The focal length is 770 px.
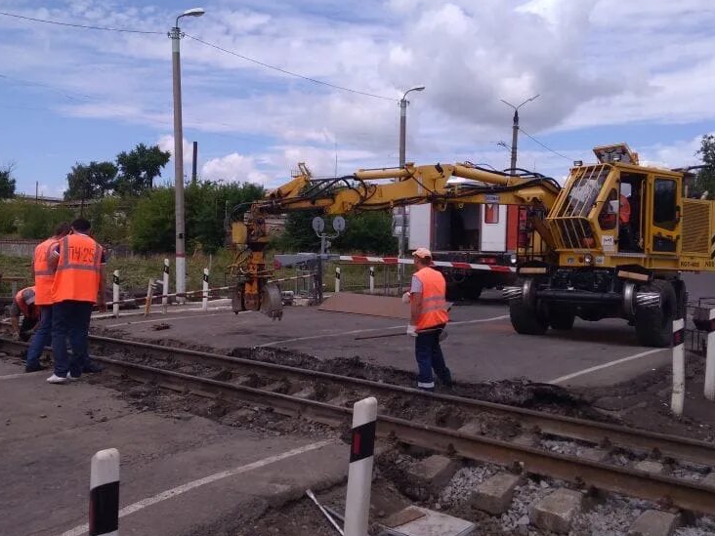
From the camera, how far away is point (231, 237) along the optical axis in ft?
40.1

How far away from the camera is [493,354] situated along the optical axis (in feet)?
38.3

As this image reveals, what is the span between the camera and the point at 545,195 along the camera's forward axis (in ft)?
43.8

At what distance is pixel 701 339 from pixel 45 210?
57.4 metres

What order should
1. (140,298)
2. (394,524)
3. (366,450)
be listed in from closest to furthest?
(366,450) < (394,524) < (140,298)

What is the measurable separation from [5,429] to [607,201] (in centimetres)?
979

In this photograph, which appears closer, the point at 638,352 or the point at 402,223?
the point at 638,352

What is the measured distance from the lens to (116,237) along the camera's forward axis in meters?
54.8

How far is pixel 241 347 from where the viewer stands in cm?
1177

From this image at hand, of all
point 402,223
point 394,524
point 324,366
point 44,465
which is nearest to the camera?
point 394,524

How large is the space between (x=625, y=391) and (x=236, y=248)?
20.2ft

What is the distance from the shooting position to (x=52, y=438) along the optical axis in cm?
625

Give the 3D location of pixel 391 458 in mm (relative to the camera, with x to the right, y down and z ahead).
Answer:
(262, 1512, 6134)

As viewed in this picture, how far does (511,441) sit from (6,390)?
5.30 meters

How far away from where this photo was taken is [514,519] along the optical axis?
5.29 metres

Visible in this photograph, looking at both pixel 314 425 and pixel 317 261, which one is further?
pixel 317 261

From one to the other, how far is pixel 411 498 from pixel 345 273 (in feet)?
88.0

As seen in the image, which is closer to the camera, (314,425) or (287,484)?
(287,484)

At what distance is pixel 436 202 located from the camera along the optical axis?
1137 centimetres

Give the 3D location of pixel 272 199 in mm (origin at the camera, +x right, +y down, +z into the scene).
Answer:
(-1415, -1128, 12553)

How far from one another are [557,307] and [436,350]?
5.50 meters

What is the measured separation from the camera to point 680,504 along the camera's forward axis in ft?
17.5

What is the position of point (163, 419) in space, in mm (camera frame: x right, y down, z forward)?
(-1816, 1417, 7087)
